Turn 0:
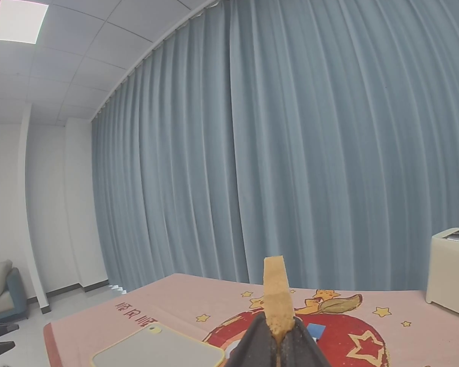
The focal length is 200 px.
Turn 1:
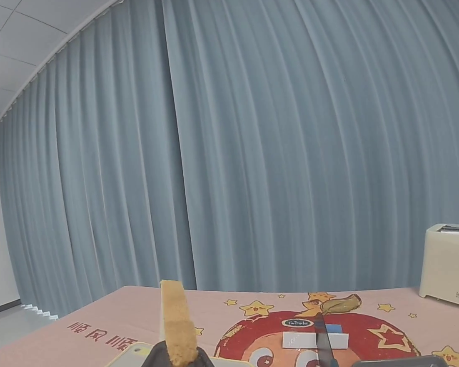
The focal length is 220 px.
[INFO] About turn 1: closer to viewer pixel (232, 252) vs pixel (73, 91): pixel (232, 252)
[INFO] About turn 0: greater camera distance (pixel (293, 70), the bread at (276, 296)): pixel (293, 70)
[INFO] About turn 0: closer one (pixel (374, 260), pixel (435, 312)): pixel (435, 312)
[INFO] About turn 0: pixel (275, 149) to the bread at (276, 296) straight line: 42.9 inches
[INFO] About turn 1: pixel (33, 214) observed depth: 67.3 inches
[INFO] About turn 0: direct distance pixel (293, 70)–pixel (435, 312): 49.2 inches
